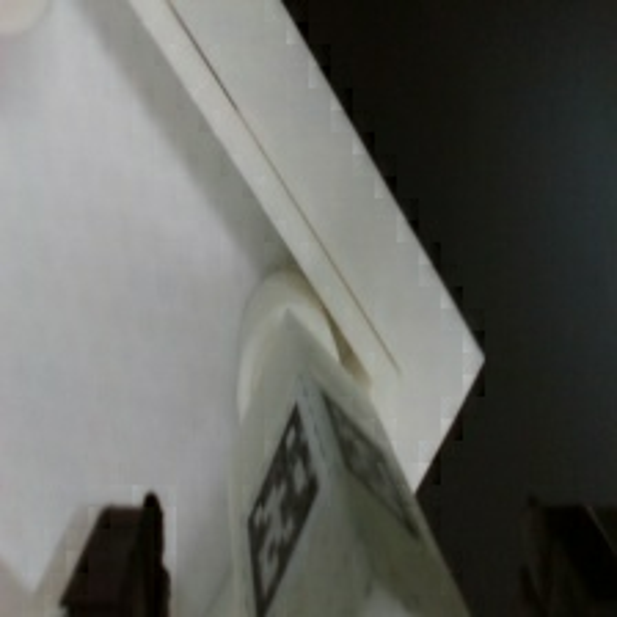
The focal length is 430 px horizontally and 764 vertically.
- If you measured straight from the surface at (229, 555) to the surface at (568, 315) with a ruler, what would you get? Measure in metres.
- Estimated: 0.146 m.
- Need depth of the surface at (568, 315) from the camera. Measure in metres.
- I'd estimate 0.177 m.
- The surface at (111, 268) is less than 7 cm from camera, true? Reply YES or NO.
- NO
